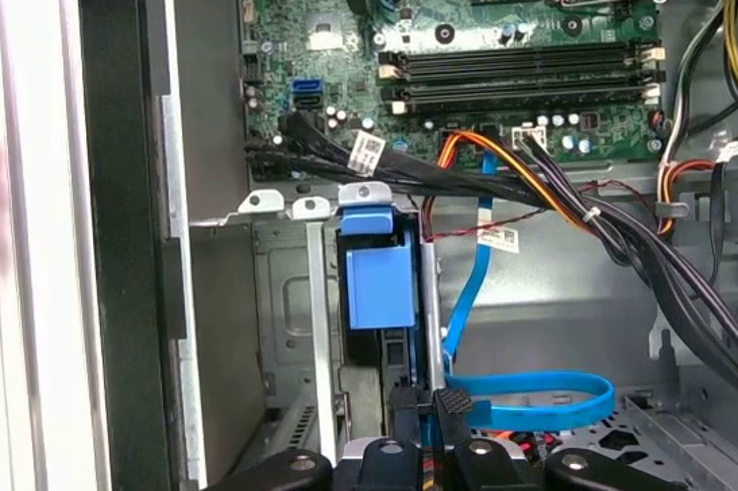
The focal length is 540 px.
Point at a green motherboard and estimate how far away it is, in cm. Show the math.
Location: (436, 46)
Edge pixels: (242, 20), (657, 20)
Span in pixels = 657 - 242 = 415 px
Real span: about 24.4 cm
Distance from the camera = focal length * real span / span in pixels = 540 * 24.4 / 415 = 31.7 cm
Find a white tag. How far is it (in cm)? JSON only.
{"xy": [366, 153], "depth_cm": 24.6}
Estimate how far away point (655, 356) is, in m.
0.272
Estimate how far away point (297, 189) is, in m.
0.323
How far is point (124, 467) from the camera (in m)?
0.161
